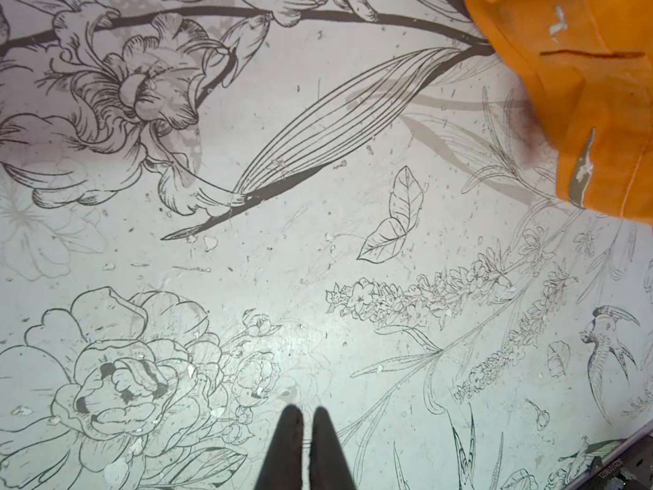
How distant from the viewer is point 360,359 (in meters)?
0.25

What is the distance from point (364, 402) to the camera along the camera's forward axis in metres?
0.26

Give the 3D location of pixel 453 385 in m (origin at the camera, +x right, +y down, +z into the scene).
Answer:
(0.101, 0.105, 0.301)

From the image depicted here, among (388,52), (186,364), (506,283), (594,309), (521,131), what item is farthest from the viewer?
(594,309)

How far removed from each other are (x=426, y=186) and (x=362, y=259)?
0.219 ft

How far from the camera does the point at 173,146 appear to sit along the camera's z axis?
0.17 metres

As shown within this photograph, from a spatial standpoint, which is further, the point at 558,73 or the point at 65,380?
the point at 558,73

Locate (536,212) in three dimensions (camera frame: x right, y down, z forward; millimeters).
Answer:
(178, -27, 313)

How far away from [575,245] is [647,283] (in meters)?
0.16

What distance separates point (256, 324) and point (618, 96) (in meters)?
0.24

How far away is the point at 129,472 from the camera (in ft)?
0.62

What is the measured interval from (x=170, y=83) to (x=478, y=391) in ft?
1.03

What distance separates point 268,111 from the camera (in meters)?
0.19

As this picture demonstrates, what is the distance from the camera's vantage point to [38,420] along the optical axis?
164mm

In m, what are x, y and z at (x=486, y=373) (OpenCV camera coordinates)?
(0.134, 0.101, 0.318)

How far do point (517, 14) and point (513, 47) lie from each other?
0.03 metres

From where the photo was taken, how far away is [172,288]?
0.18 meters

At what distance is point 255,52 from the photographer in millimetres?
179

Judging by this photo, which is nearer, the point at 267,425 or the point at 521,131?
the point at 267,425

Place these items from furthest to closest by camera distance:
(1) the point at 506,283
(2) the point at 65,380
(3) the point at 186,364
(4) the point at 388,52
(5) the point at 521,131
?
1. (1) the point at 506,283
2. (5) the point at 521,131
3. (4) the point at 388,52
4. (3) the point at 186,364
5. (2) the point at 65,380

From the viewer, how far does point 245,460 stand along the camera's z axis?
0.726 feet

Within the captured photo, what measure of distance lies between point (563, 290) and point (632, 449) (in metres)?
0.28

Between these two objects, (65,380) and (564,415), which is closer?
(65,380)
